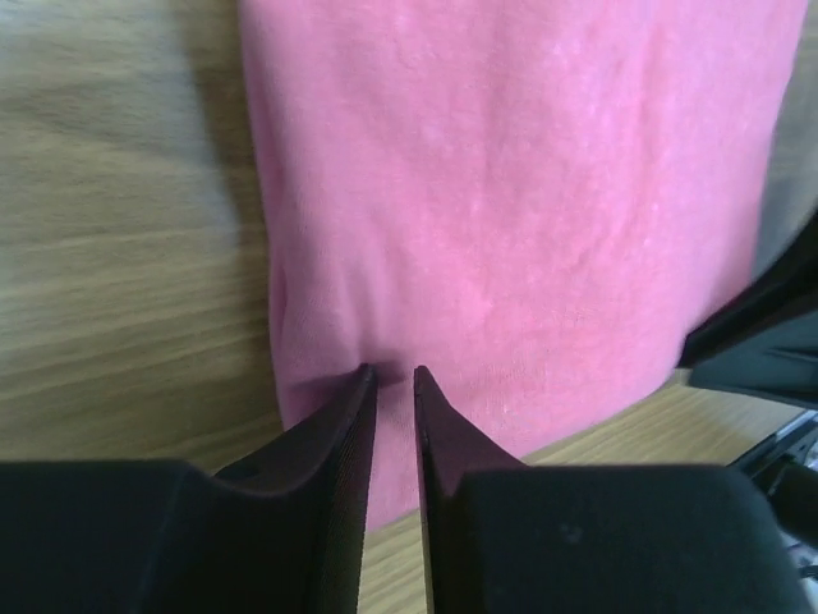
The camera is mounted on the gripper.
(1) Is the pink cloth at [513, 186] at a distance of less than 5 cm from the tips of the gripper fingers? Answer in JSON.
Solution: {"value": false}
